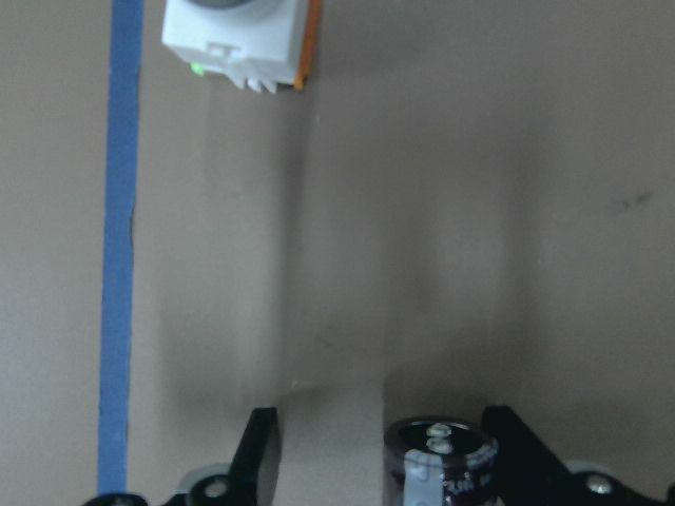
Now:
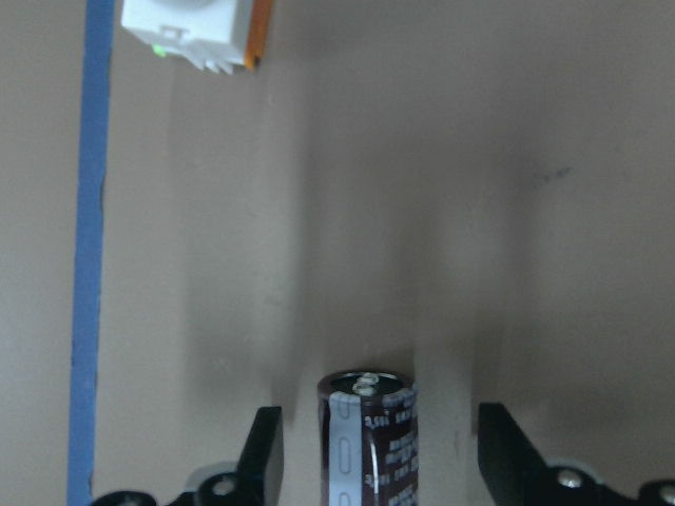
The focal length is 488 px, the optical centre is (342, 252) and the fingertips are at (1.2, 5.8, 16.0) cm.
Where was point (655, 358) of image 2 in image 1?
out of view
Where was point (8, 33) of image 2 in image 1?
[25, 49]
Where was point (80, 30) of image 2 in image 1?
[106, 46]
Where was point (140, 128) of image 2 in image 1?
[174, 153]
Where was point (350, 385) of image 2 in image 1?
[424, 439]
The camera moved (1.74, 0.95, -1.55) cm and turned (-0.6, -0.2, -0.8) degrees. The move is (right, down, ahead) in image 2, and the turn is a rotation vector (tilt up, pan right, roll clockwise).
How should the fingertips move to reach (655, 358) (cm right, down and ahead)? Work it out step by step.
Same point in image 1: out of view, so can't triangulate
Estimated depth ≈ 15.5 cm
Right of the camera = (x - centre x) · depth / focal length = (655 - 342) · 15.5 / 488 = 9.9 cm
Down from the camera = (y - centre y) · depth / focal length = (358 - 252) · 15.5 / 488 = 3.4 cm
From the fingertips = (right, down, depth) - fingertips = (9.9, 3.4, 15.5) - (1.2, 5.8, 16.0) = (8.7, -2.4, -0.5) cm
Between the fingers? no
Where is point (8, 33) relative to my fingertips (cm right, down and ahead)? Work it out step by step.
Same point in image 1: (25, 49)
Lens distortion: small
Without the rotation = (25, 49) rotated by (0.6, 0.2, 0.8) degrees = (29, 39)
Disparity in x = 29 - 8 = 21 px
Pixels from centre = 29 - 342 = -313 px
Depth = (focal length · move right - pixels from centre · move ahead) / disparity = (488 · 1.74 - (-313) · (-1.55)) / 21 = (849.12 - 485.15) / 21 = 363.97 / 21 = 17.3 cm
Right of the camera = (x - centre x) · depth / focal length = (8 - 342) · 17.3 / 488 = -11.8 cm
Down from the camera = (y - centre y) · depth / focal length = (33 - 252) · 17.3 / 488 = -7.8 cm
From the fingertips = (right, down, depth) - fingertips = (-11.8, -7.8, 17.3) - (1.2, 5.8, 16.0) = (-13.0, -13.6, 1.3) cm
Between the fingers? no
